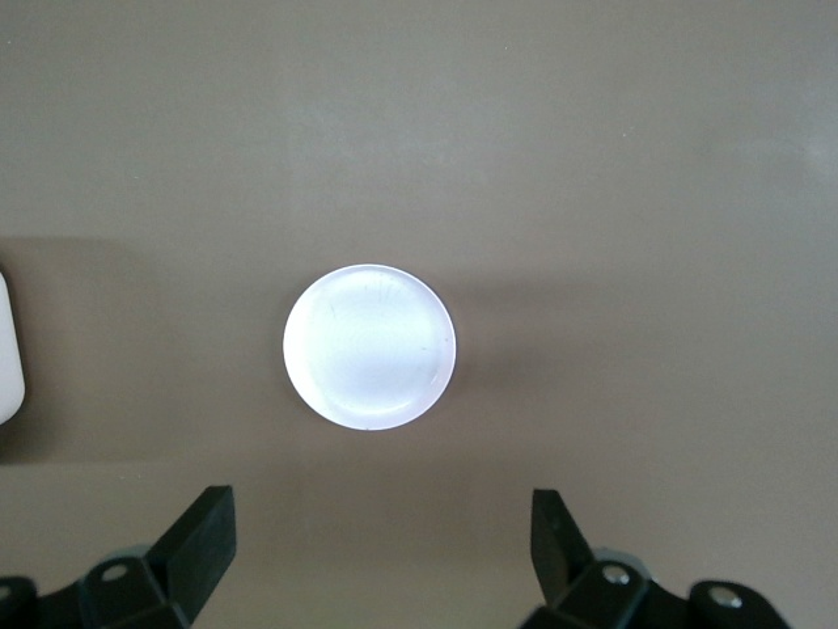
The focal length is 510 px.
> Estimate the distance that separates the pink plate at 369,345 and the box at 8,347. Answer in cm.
roughly 37.7 centimeters
